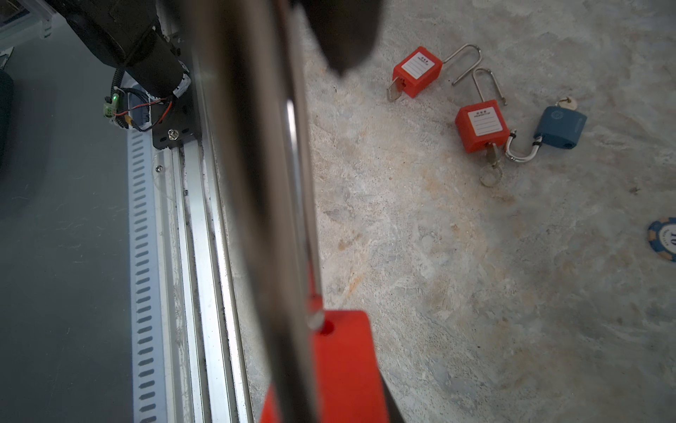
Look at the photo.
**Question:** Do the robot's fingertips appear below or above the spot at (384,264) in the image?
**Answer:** Below

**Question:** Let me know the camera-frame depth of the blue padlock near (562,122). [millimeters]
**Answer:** 251 millimeters

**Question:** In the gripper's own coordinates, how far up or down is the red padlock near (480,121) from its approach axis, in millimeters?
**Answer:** 68 millimeters up

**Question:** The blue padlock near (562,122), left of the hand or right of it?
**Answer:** Right

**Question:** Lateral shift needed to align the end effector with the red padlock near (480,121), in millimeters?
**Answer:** 172 millimeters to the right

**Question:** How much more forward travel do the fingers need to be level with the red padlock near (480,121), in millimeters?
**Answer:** 217 millimeters

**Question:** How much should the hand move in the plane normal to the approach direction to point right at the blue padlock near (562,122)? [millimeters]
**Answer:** 253 millimeters to the right, 68 millimeters up

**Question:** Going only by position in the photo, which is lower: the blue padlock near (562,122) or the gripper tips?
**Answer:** The gripper tips

